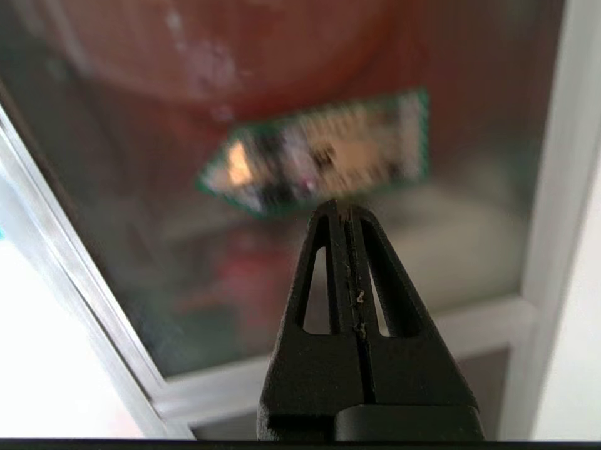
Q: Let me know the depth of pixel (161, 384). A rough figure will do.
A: 60cm
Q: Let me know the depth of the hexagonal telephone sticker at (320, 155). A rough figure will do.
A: 45cm
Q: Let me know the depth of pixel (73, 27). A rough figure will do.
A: 37cm
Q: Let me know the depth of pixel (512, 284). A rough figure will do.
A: 57cm
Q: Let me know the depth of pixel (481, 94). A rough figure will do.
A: 43cm
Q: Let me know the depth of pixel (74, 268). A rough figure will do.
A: 47cm
